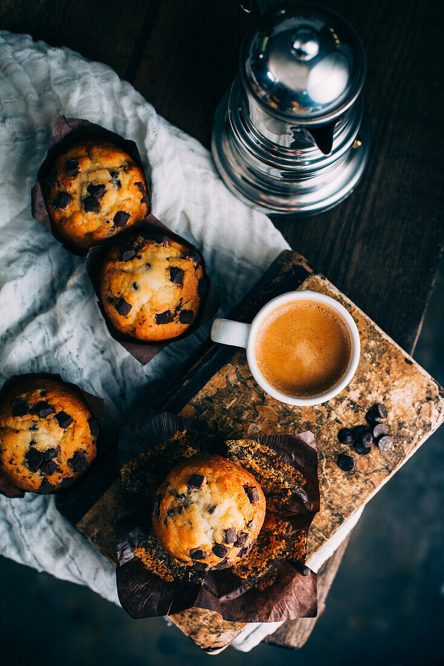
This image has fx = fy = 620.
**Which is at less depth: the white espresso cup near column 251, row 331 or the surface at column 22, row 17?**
the white espresso cup near column 251, row 331

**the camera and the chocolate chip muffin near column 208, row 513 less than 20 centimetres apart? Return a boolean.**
false

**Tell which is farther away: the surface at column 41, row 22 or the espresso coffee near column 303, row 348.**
the surface at column 41, row 22

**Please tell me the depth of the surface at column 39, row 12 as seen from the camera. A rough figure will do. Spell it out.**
forty-three centimetres

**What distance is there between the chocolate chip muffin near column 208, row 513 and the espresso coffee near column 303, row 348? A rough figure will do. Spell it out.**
eleven centimetres

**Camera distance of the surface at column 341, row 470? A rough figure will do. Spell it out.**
thirty-nine centimetres

